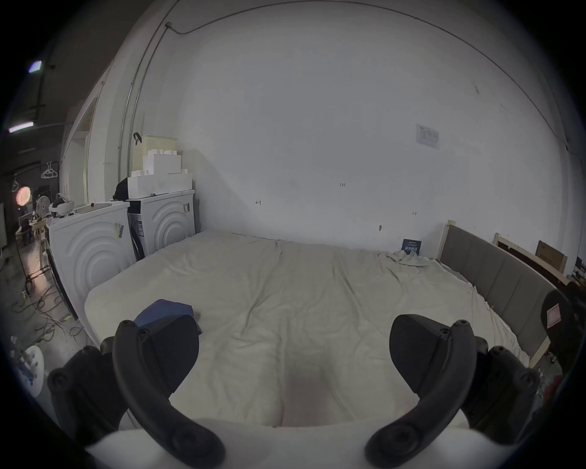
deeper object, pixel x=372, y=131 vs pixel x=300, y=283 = Pixel x=372, y=131.
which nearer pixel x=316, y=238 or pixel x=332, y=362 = Pixel x=332, y=362.
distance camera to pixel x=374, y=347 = 42.6 centimeters.
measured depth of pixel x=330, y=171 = 119.4 centimeters.
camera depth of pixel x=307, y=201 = 128.8 centimeters.
